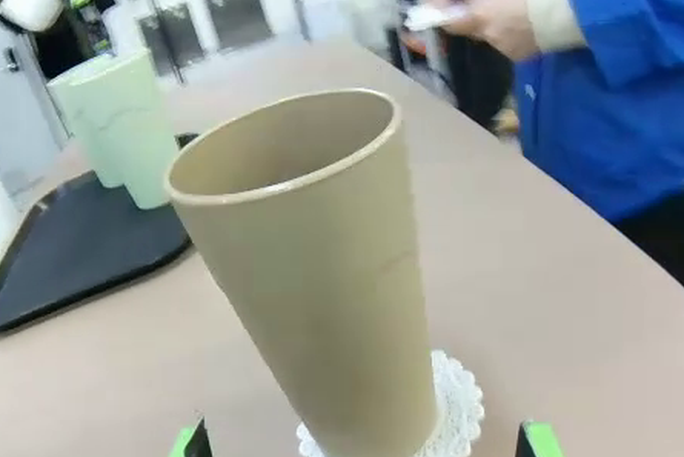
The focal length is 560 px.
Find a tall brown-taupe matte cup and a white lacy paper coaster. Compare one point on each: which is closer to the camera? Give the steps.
Tall brown-taupe matte cup: pixel (314, 299), depth ≈ 18.0 cm
White lacy paper coaster: pixel (452, 430), depth ≈ 26.4 cm
Comparison: 18.0 < 26.4
Closer: tall brown-taupe matte cup
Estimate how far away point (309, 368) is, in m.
0.207
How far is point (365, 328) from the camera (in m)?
0.196
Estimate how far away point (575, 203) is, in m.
0.391
